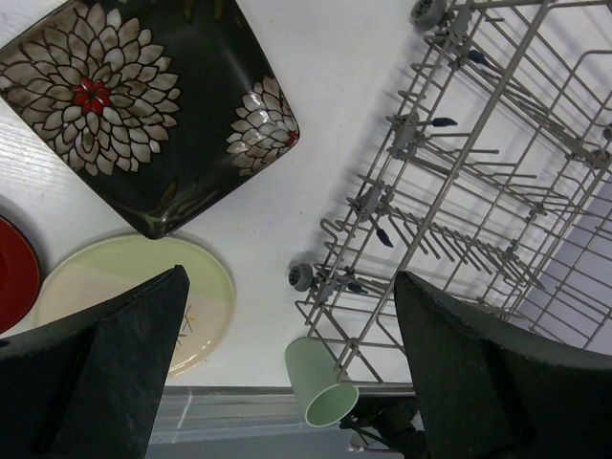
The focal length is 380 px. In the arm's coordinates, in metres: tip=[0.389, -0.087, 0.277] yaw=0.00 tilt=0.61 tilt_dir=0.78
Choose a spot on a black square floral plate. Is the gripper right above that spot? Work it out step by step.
Black square floral plate: at (134, 105)
Going straight down, the gripper lands at: (181, 140)
Error right in the image: about -0.036 m
Error up in the image: about 0.034 m
Image right, in the arm's axes = (cos(yaw), sin(yaw)) = (cos(0.00), sin(0.00)) = (1.000, 0.000)
Image up, in the arm's axes = (-sin(yaw), cos(yaw)) = (0.000, 1.000)
Move = error right * image right + error up * image up = -0.036 * (1.000, 0.000) + 0.034 * (0.000, 1.000) = (-0.036, 0.034) m
Target = tip + move = (0.389, -0.087) + (-0.036, 0.034) = (0.353, -0.053) m
Length of the move = sqrt((-0.036)^2 + 0.034^2) = 0.050 m
Lined up (within 0.02 m)? 0.050 >= 0.02, so no
